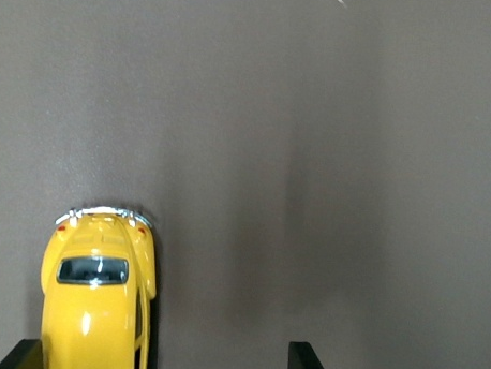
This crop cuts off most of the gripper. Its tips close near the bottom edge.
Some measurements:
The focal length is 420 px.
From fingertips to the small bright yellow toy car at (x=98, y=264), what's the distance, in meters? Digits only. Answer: 0.045
